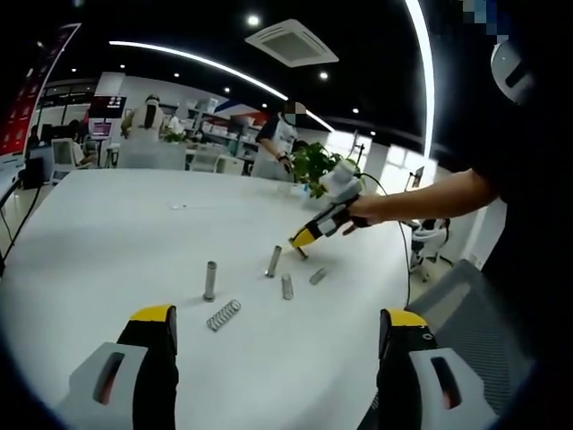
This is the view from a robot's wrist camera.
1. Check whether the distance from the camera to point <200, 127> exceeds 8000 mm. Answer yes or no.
No
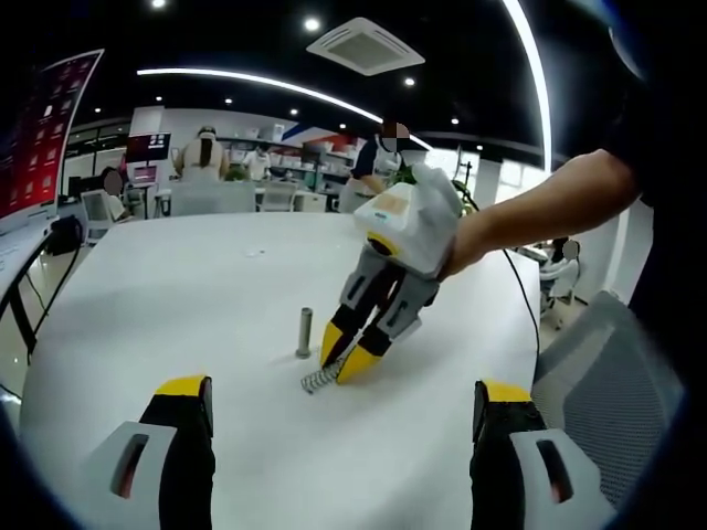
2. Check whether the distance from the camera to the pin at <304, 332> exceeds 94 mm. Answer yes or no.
Yes
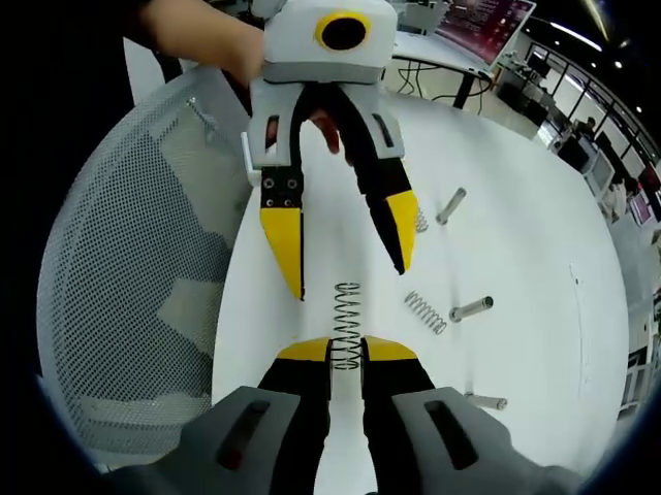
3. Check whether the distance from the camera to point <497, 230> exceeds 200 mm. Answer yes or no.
Yes
